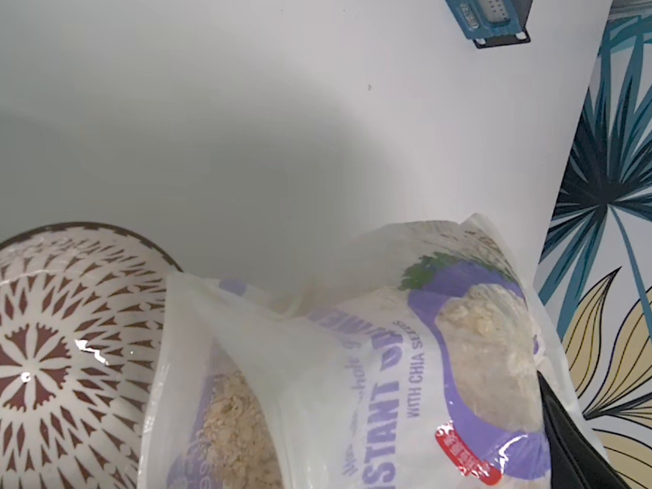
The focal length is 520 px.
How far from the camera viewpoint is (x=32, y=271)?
173 mm

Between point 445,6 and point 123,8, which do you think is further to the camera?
point 445,6

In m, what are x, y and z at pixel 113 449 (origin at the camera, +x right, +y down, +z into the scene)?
(-0.089, 0.080, 0.200)

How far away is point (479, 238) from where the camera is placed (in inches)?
9.78

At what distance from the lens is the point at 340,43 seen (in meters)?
0.34

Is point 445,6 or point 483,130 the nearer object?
point 445,6

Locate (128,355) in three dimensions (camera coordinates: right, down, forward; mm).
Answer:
(-85, 45, 209)

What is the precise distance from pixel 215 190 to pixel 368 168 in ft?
0.47

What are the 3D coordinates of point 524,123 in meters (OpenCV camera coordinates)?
(0.200, -0.116, 0.609)

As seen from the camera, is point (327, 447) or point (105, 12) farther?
point (105, 12)

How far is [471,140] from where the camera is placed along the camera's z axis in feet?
1.69

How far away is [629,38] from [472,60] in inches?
17.31

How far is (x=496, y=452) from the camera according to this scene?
0.620ft

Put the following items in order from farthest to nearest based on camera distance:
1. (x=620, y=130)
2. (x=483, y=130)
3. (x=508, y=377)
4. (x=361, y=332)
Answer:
(x=620, y=130) > (x=483, y=130) > (x=508, y=377) > (x=361, y=332)

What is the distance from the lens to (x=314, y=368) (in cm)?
14.7

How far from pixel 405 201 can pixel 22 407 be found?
0.32 m

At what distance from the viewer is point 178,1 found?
241 mm

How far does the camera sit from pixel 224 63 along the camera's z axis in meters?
0.27

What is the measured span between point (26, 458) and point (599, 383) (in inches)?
26.57

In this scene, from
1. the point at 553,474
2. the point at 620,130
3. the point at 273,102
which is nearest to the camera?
the point at 553,474

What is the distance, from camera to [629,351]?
26.90 inches

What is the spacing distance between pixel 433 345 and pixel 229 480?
7.8 centimetres

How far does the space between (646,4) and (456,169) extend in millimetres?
488
